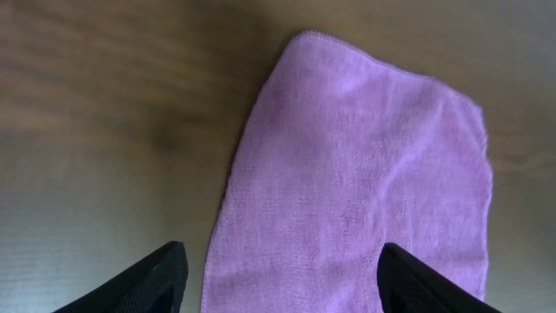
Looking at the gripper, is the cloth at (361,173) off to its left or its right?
right

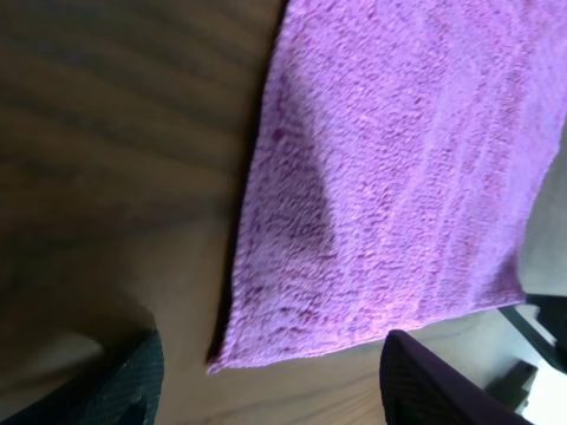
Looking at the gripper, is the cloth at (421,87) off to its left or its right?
right

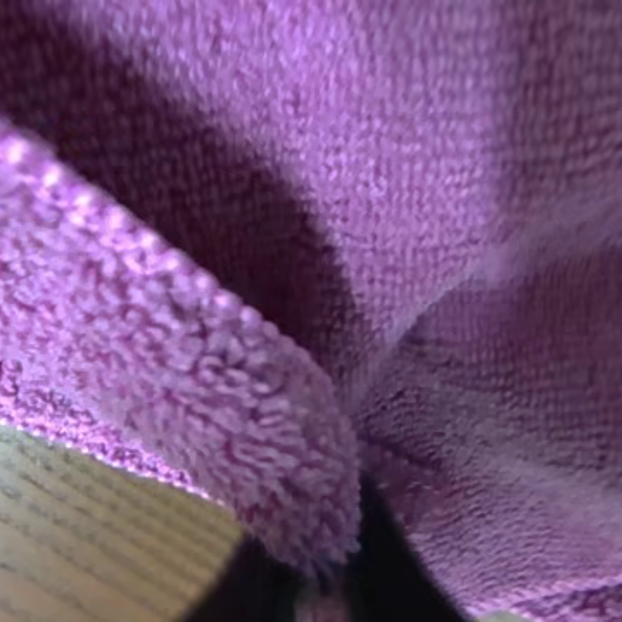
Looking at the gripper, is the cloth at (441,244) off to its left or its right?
right

